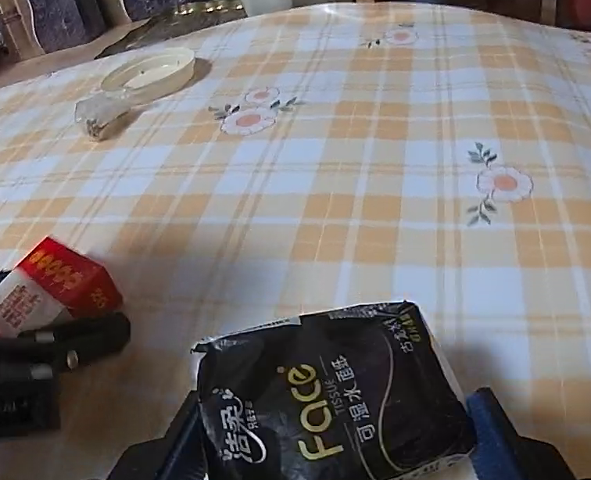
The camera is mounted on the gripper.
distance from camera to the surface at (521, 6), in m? 0.451m
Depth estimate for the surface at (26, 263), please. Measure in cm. 21.1cm
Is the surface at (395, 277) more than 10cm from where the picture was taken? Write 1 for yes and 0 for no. 1
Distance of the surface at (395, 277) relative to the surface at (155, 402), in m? 0.114m
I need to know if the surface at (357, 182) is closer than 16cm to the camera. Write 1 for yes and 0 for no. 0
